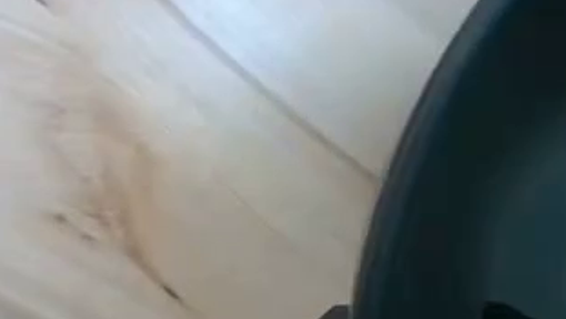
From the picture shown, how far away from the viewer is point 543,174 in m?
0.12

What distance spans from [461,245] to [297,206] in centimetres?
3.9

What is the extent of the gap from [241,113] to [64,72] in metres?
0.04

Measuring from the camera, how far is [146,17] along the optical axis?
0.445 ft

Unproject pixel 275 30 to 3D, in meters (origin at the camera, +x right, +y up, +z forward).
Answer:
(-0.001, 0.028, 0.136)

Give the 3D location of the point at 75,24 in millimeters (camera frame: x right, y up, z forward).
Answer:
(-43, 28, 135)

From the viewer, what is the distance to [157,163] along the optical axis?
136 mm

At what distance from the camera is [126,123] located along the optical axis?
13.6 centimetres

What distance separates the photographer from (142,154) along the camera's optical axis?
13.6 centimetres

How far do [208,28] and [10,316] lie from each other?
0.08 metres

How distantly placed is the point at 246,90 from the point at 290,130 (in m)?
0.01

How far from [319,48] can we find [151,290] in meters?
0.07

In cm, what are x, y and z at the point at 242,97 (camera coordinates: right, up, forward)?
(-0.8, 1.3, 13.6)

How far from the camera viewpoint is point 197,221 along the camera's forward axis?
13.6 cm

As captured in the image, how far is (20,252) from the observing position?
0.444 feet

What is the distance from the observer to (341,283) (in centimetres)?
13.7

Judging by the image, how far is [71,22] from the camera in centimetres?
13.5

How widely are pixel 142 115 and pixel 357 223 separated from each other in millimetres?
53
